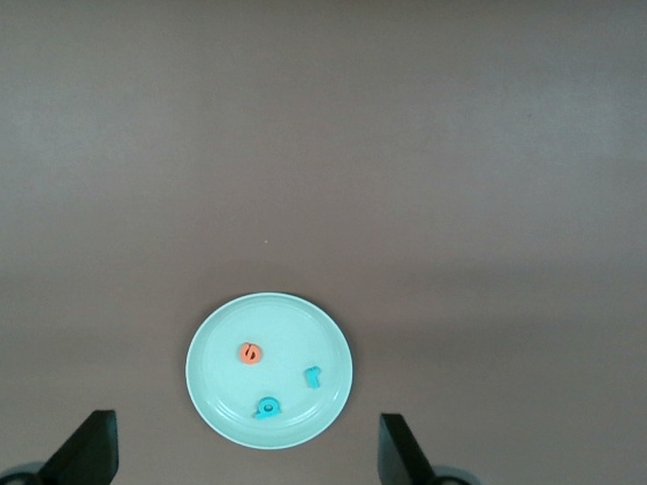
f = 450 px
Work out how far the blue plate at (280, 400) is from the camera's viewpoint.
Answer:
~21.9 in
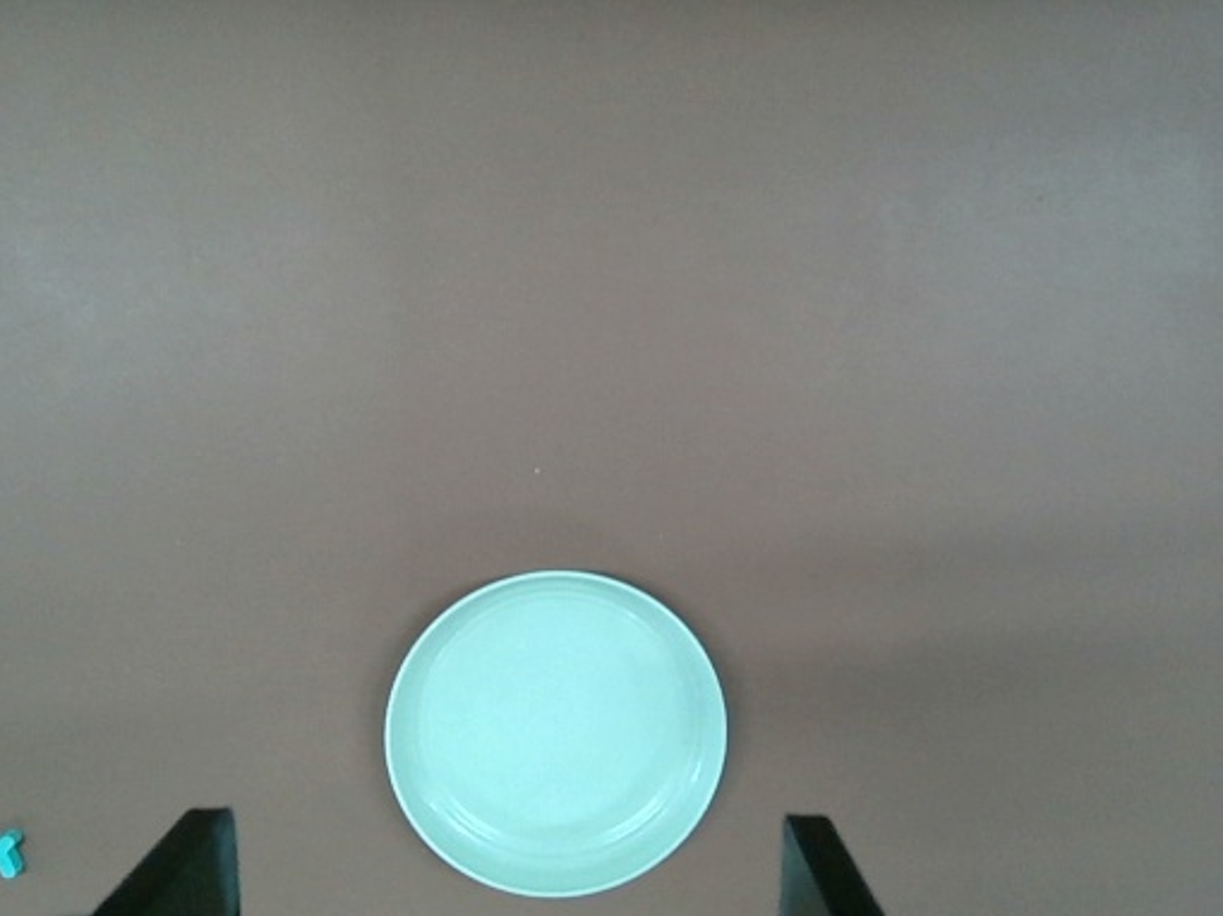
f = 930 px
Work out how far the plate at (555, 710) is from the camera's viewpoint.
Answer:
~22.0 in
